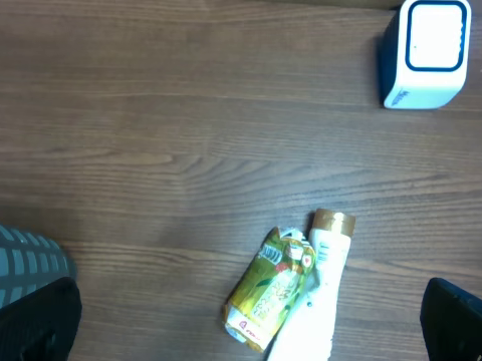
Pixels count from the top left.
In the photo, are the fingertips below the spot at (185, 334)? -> No.
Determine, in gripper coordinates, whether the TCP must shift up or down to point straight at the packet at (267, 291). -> In the gripper's frame, the vertical direction toward the packet at (267, 291) is down.
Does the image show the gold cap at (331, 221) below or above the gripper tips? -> In the image, the gold cap at (331, 221) is above the gripper tips.
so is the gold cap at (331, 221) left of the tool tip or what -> No
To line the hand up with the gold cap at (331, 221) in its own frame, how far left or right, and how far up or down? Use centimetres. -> You'd move 9.9 centimetres to the right and 13.5 centimetres down.
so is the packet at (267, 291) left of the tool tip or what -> No
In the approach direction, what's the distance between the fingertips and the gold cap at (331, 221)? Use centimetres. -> About 24.8 centimetres along the axis.
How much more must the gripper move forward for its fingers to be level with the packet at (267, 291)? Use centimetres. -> 20.2 centimetres along the approach axis.
